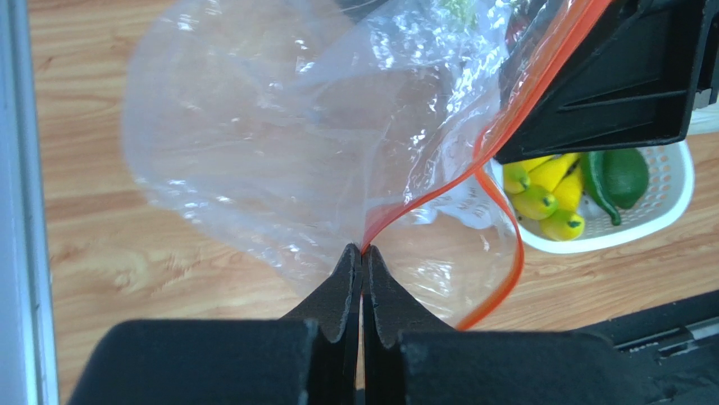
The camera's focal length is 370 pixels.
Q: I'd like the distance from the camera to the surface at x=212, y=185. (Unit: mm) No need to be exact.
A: 405 millimeters
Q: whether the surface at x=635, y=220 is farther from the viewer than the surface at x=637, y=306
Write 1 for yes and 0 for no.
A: 0
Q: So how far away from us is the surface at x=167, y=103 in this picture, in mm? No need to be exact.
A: 417 millimeters
